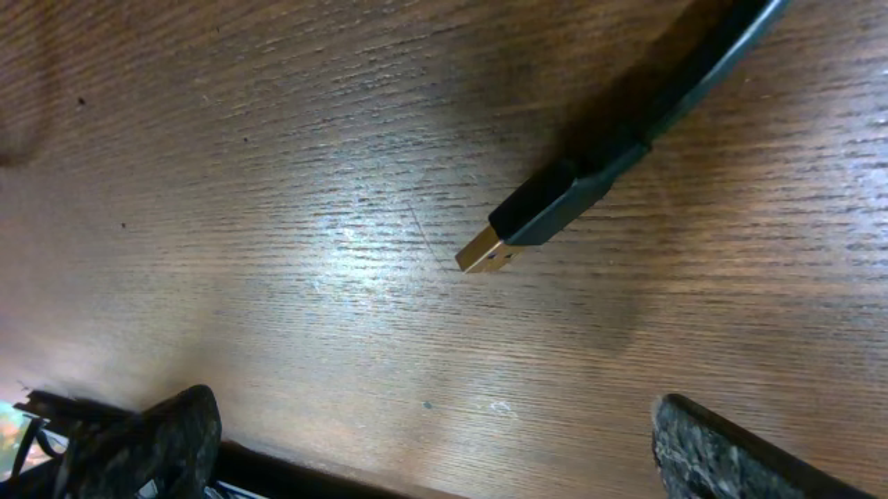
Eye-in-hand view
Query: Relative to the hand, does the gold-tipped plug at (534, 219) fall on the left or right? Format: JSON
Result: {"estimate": "right"}
